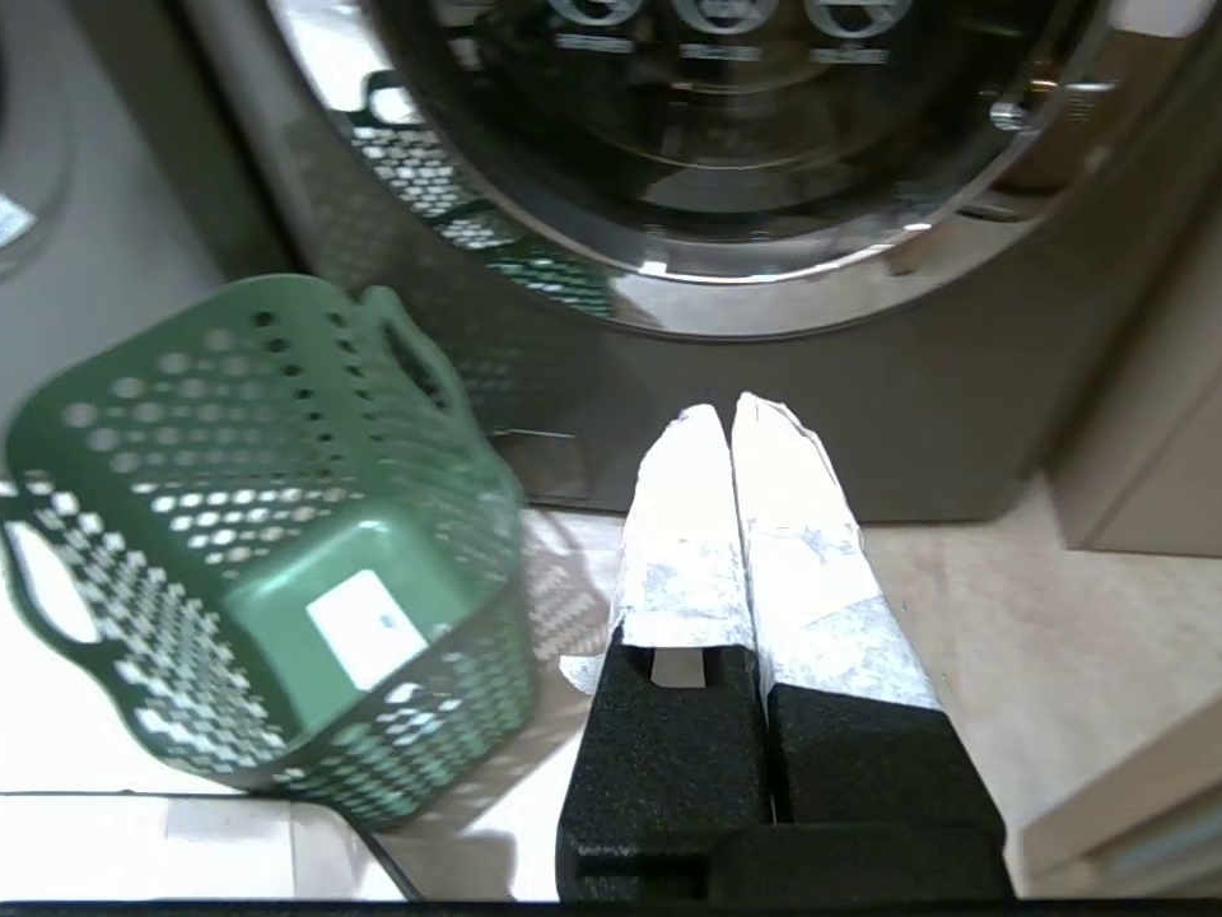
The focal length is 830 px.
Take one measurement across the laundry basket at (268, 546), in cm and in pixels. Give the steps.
Real size ≈ 44.6 cm
Endpoints: (152, 327), (411, 817)
Size in the image = √((411 - 152)² + (817 - 327)²) = 554 px
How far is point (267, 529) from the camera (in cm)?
82.5
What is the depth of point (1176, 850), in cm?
46.7
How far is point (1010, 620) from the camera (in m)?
0.82
